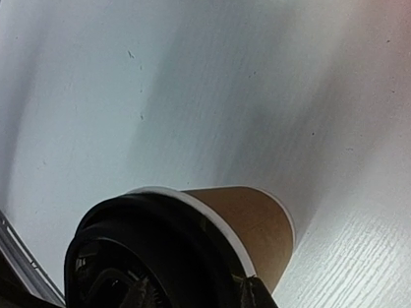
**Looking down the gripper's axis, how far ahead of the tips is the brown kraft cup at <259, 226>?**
~5.9 centimetres

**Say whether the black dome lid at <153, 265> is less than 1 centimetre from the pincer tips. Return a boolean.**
False

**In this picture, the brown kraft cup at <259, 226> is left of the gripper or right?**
Right

